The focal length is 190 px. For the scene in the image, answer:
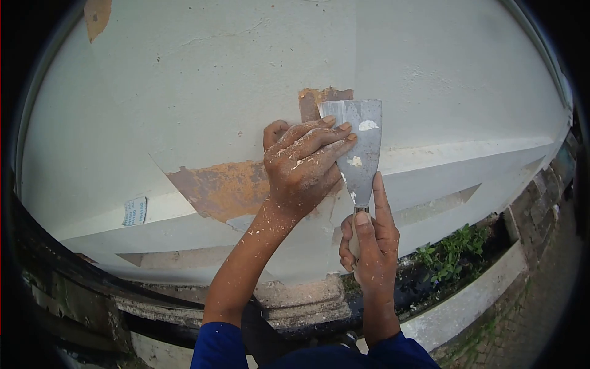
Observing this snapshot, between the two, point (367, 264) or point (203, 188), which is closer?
point (367, 264)

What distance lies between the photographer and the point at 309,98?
18.2cm

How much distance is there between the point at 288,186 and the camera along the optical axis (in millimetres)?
175

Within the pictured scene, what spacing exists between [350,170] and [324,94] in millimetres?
88

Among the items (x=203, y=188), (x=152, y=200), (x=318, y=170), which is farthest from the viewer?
(x=152, y=200)

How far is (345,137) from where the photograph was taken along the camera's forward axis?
18.5cm

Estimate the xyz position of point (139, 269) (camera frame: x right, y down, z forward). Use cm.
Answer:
(-140.9, 67.7, 109.3)

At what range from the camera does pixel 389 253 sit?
0.606 feet

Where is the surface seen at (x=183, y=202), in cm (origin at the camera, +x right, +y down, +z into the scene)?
(-23.0, 1.9, 32.0)

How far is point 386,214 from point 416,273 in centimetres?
204.8

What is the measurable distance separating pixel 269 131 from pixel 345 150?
81 millimetres

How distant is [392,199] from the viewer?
41.0cm

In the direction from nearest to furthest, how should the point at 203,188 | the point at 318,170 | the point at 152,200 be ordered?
the point at 318,170 < the point at 203,188 < the point at 152,200

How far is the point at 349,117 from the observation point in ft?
0.618

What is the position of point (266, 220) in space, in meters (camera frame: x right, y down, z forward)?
(-0.043, 0.036, 0.234)

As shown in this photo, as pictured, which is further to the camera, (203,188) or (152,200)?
(152,200)

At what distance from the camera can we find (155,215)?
0.314m

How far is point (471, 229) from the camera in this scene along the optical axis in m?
1.657

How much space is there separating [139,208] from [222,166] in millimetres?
298

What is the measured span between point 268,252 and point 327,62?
0.768 feet

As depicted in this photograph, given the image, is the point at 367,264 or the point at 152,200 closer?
the point at 367,264

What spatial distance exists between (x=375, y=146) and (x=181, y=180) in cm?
26.8

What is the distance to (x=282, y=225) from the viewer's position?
0.227 m
